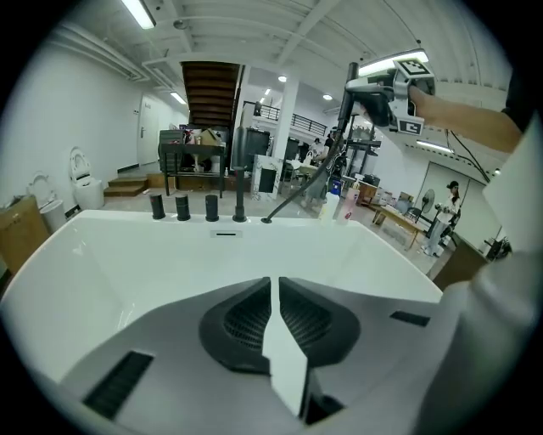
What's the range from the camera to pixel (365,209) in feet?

The camera is 11.3 feet from pixel (365,209).

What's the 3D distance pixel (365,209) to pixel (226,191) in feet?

Roughly 13.0 feet.

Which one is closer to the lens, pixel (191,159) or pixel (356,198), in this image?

That's pixel (356,198).

